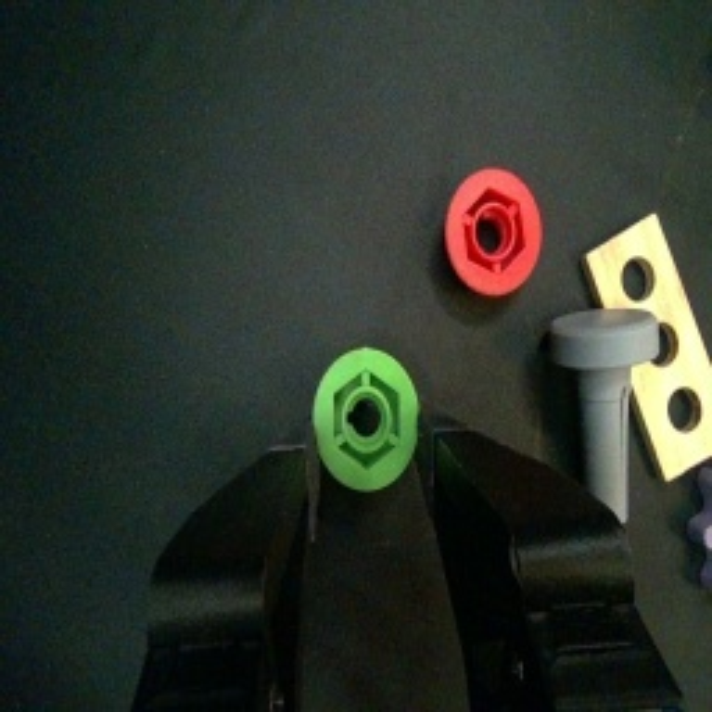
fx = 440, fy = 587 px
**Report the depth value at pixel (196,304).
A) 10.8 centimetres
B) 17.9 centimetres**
B) 17.9 centimetres

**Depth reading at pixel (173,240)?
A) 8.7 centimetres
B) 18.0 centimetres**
B) 18.0 centimetres

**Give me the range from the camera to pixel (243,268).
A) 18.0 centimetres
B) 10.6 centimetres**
A) 18.0 centimetres

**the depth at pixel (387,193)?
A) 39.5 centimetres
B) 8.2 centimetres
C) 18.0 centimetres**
C) 18.0 centimetres

